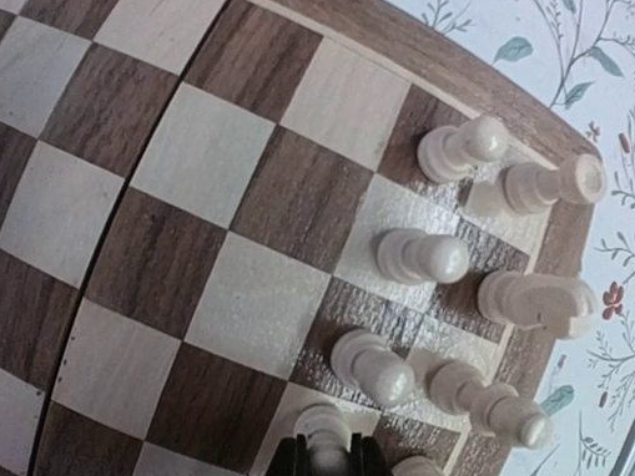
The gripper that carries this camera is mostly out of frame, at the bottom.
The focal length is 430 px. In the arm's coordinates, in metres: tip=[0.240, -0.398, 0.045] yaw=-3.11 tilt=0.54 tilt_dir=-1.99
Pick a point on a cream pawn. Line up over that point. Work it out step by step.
Cream pawn: pixel (327, 442)
Going straight down, the gripper lands at: (328, 454)
Offset right in the picture: about -0.002 m
Offset up in the picture: about 0.005 m
Picture right, in the arm's axes = (cos(yaw), sin(yaw)) = (cos(-3.11), sin(-3.11)) = (-1.000, -0.032)
Picture up, in the arm's axes = (-sin(yaw), cos(yaw)) = (0.032, -1.000)
Move = offset right * picture right + offset up * picture up = -0.002 * (-1.000, -0.032) + 0.005 * (0.032, -1.000) = (0.002, -0.005) m
New position = tip + move = (0.240, -0.398) + (0.002, -0.005) = (0.242, -0.403) m
Distance to move = sqrt(0.002^2 + (-0.005)^2) = 0.005 m
Lined up before the move (within 0.02 m)? 0.005 < 0.02, so yes
